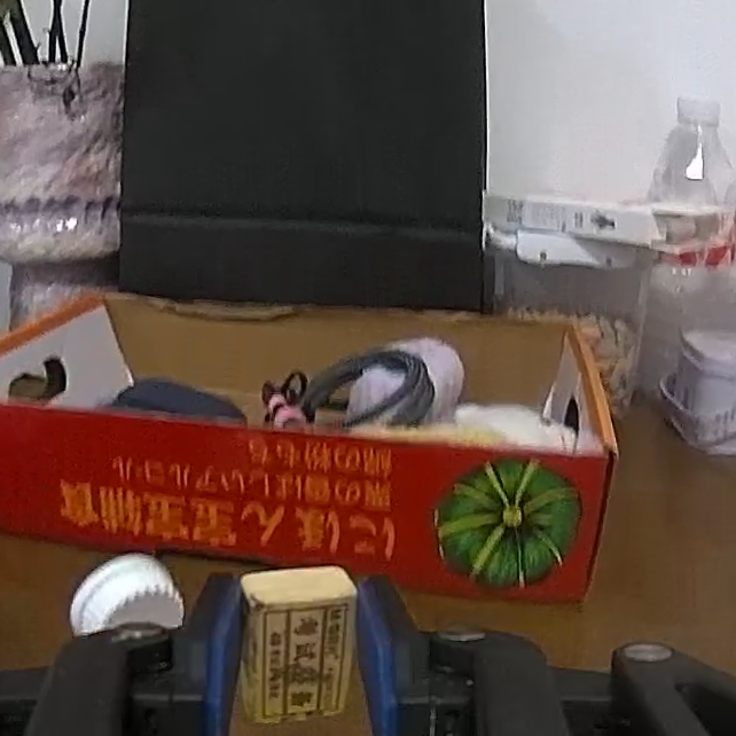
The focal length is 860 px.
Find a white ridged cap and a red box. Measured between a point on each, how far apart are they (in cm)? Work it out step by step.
White ridged cap: pixel (126, 595), depth ~ 28.8 cm
Red box: pixel (264, 495), depth ~ 35.5 cm
Difference in the image plane ~ 5.3 cm
Depth difference = 35.5 - 28.8 = 6.7 cm
Total distance = sqrt(difference in the image plane**2 + depth difference**2) = sqrt(5.3**2 + 6.7**2) = 8.5 cm
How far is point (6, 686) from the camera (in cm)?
9.0
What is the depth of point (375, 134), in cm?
52.7
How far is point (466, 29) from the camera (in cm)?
48.5
